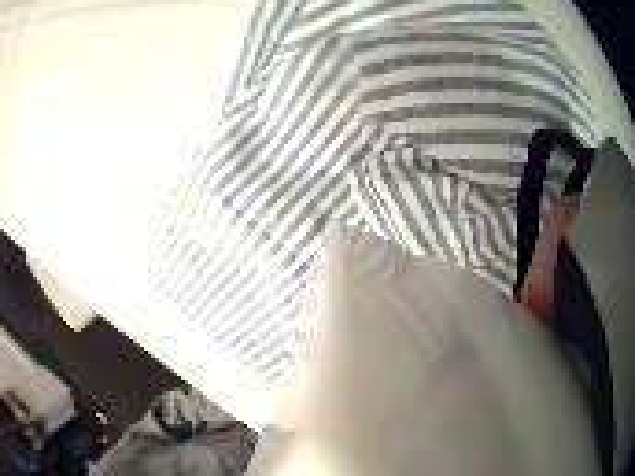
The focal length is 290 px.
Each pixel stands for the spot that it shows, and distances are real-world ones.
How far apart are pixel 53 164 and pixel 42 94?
0.329 ft

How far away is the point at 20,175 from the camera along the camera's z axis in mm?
278

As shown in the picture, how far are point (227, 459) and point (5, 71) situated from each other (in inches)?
32.56

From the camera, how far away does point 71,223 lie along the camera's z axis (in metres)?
0.285

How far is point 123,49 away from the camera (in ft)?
0.700

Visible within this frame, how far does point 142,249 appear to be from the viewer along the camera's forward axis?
274 mm

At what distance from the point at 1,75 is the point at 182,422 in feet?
2.676

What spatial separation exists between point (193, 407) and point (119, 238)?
50.1 cm

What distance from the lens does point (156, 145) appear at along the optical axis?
0.780ft

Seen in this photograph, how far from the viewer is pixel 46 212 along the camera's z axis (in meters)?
0.289

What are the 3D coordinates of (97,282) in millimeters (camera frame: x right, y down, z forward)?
(-291, 56, 307)

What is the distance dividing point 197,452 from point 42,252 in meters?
0.510

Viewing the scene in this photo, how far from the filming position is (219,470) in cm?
43.3

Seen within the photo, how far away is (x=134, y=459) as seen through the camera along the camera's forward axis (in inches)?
14.99

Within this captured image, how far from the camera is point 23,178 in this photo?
28.0cm

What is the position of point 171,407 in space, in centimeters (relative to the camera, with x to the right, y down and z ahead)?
(-31.6, 41.6, 55.3)

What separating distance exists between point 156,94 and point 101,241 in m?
0.197

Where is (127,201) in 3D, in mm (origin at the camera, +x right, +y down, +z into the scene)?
(-195, -47, 260)
